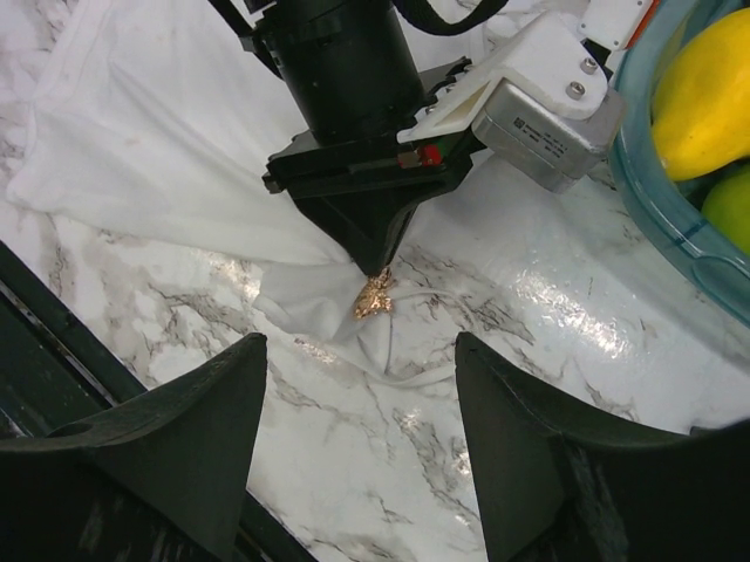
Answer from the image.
Pushing it toward the image centre, which direction does the bowl seen at (662, 205) go: left or right?
left
If this photo were printed on thin paper and viewed from the front, which side would the bowl seen at (662, 205) be on, right or left?
right
